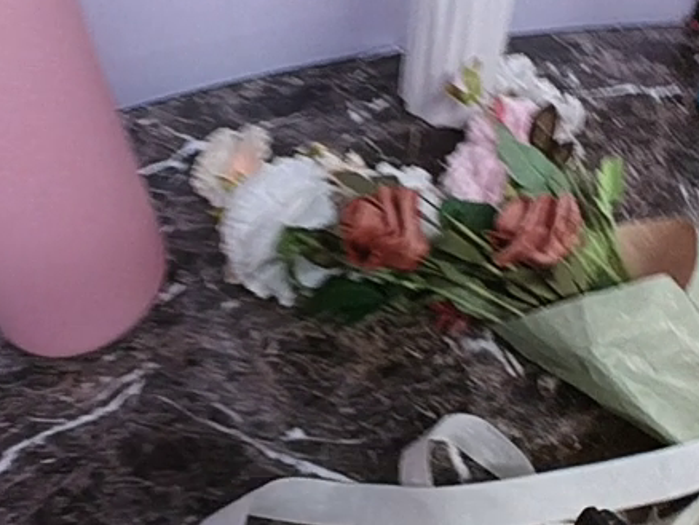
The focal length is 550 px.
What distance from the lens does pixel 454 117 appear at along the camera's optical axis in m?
0.439

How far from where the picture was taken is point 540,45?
0.564 m

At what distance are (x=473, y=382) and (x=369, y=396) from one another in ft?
0.191

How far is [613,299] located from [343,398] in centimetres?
14.8

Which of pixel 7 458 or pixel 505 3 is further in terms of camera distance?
pixel 505 3

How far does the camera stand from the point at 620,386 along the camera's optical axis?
241 mm

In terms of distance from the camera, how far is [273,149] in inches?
16.67

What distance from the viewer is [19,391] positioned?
27.9 cm

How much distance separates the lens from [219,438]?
0.883ft

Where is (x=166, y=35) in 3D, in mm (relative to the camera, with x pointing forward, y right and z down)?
(454, -167, -208)

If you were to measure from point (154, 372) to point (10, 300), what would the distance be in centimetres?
9.1

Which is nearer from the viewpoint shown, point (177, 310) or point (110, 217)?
point (110, 217)

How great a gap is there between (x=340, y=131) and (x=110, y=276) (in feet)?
0.777

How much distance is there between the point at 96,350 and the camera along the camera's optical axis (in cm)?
30.0

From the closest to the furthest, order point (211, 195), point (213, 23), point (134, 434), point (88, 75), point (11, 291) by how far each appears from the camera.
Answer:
1. point (88, 75)
2. point (11, 291)
3. point (134, 434)
4. point (211, 195)
5. point (213, 23)

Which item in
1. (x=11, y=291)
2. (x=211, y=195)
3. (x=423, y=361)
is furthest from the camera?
(x=211, y=195)

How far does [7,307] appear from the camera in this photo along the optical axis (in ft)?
0.820

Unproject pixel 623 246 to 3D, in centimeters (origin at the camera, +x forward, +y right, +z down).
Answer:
(33.6, 18.3, -1.1)

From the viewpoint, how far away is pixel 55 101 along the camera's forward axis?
7.82 inches

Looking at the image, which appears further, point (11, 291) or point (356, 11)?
point (356, 11)

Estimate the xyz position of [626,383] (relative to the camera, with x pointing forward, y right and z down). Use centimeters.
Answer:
(24.0, 13.5, 5.9)

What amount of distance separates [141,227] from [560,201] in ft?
0.724

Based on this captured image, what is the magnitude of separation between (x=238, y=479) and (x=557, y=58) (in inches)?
20.69
